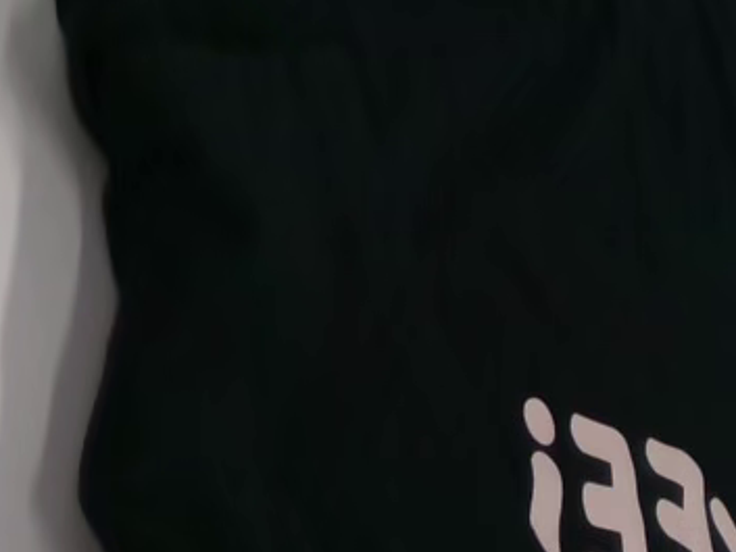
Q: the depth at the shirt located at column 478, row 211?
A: About 35.5 centimeters from the camera.
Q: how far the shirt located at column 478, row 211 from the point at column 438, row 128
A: roughly 2.6 centimeters
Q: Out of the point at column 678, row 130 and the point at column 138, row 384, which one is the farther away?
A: The point at column 678, row 130 sits farther back.
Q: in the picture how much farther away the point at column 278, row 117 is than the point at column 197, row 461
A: 4.8 centimeters.
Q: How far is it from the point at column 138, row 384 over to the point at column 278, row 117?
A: Straight line: 7.5 centimeters.
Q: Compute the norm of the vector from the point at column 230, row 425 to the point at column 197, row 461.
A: Looks like 1.1 centimeters.
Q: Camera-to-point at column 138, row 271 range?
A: Close to 24.9 centimeters.
